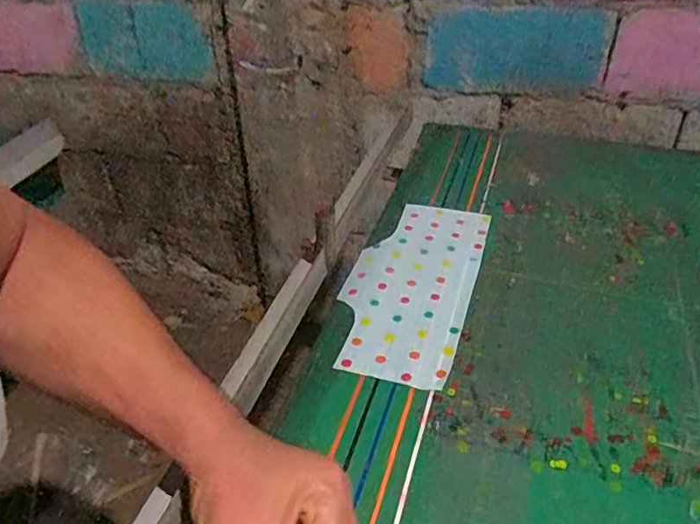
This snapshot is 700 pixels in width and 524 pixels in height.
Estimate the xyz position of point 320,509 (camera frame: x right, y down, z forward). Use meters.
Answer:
(-0.017, 0.143, 0.337)

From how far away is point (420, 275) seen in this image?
643 mm

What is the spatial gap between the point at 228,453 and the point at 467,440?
0.20m

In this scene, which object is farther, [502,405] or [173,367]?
[502,405]

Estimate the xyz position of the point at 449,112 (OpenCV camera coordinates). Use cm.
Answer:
(20.1, -30.2, 117.4)

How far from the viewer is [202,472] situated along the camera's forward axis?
0.36 m

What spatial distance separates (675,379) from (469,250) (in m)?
0.28

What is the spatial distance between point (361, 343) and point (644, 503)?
264 mm

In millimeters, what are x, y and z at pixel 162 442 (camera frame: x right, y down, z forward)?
(-122, 117, 379)

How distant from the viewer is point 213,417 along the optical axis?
0.38 meters

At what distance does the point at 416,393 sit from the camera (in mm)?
512

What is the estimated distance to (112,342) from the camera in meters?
0.40

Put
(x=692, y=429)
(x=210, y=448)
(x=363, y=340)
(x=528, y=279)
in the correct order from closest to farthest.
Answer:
1. (x=210, y=448)
2. (x=692, y=429)
3. (x=363, y=340)
4. (x=528, y=279)

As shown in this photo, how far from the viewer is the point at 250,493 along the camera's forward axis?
34.6 cm

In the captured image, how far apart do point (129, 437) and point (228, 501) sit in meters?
0.11

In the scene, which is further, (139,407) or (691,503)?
(691,503)

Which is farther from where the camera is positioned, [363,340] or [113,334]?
[363,340]

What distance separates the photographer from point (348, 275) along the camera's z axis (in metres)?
0.65

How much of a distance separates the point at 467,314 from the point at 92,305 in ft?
1.14

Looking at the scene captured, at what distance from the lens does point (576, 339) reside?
568mm

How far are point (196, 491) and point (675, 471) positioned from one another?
1.159 ft

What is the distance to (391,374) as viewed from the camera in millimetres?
526

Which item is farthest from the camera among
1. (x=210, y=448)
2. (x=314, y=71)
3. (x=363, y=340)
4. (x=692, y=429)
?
(x=314, y=71)
